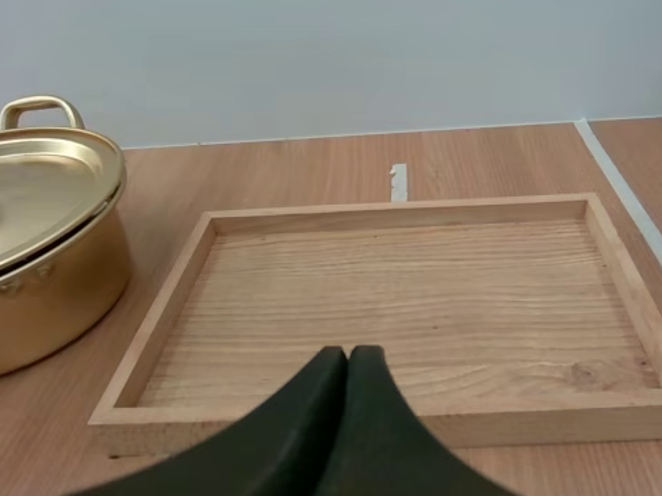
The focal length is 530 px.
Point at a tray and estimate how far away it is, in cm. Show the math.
Position in the image: (509, 309)
Edge pixels: (135, 335), (660, 315)
Span in the image = sqrt((660 - 135)^2 + (335 - 315)^2) = 525 px
Real span: about 26.0 cm
Distance = focal length * real span / span in the image = 530 * 26.0 / 525 = 26.2 cm
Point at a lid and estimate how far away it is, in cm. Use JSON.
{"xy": [43, 179], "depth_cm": 30.1}
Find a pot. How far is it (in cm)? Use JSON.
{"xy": [49, 240], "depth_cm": 25.2}
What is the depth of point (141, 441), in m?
0.23
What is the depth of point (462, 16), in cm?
41.6
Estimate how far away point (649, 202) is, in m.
0.37
